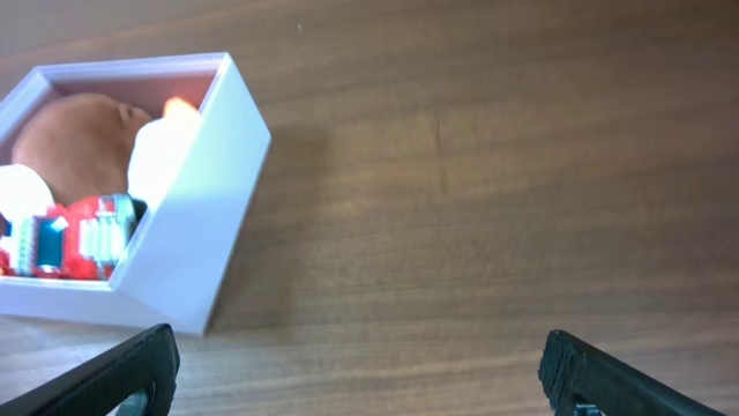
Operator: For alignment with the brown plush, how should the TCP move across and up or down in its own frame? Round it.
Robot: 22 cm left and 0 cm up
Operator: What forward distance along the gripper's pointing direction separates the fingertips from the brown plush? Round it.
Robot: 21 cm
